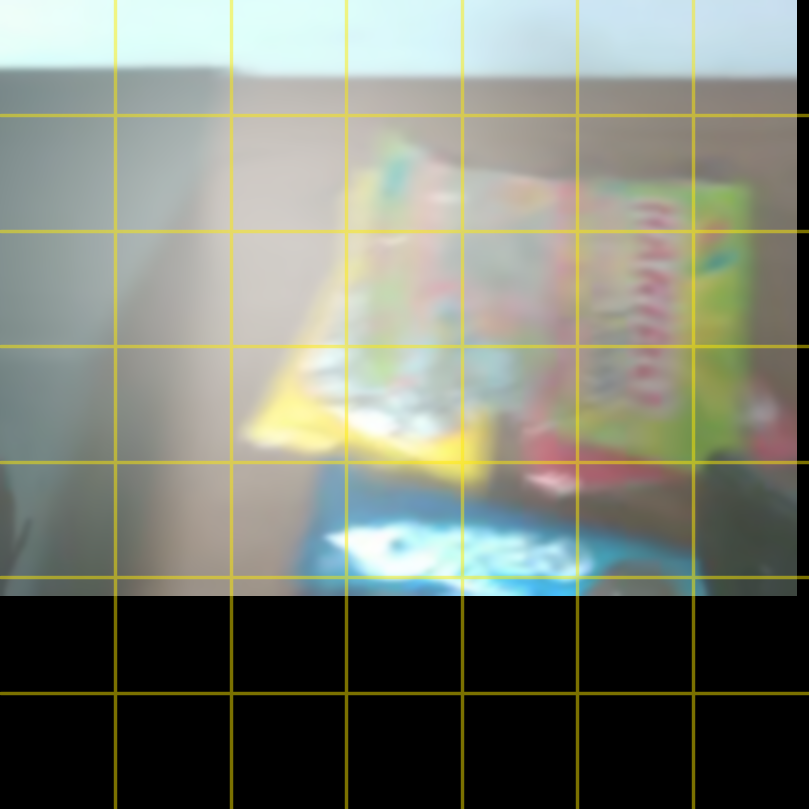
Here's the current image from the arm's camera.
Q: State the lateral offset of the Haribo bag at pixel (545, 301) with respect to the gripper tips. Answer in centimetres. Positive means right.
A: 9.2
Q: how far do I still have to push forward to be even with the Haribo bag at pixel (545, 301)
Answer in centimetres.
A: 21.6
